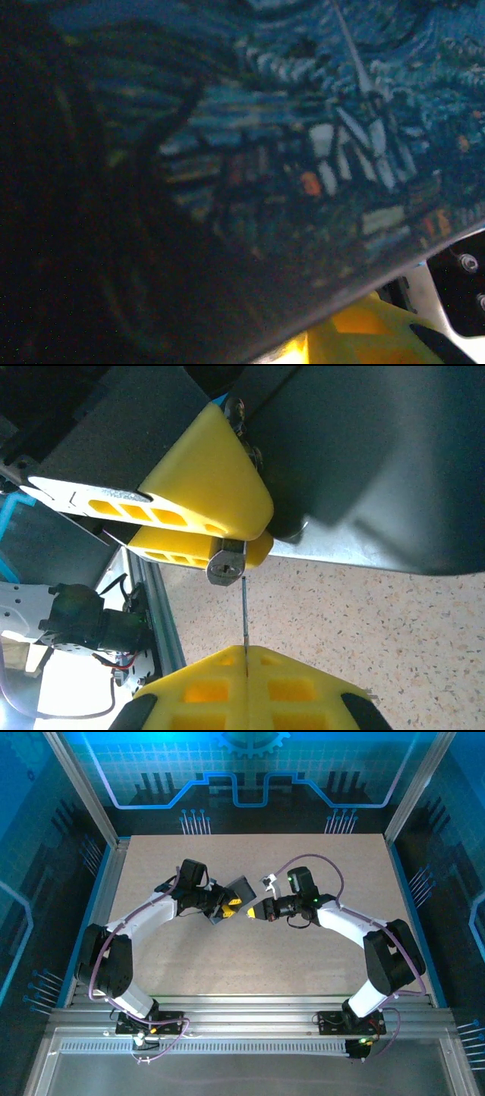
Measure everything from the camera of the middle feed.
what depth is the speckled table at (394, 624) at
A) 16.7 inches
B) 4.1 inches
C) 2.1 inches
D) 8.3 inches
D
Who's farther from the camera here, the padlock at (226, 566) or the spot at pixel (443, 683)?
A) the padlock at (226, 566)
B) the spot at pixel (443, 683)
B
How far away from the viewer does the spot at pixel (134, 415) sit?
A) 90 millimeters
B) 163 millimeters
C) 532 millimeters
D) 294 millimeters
A
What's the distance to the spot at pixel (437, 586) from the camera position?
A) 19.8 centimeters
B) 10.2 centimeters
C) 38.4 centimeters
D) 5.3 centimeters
A
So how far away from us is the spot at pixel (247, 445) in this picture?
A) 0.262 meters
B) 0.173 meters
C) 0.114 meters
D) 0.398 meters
C
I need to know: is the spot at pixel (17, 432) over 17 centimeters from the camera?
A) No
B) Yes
A
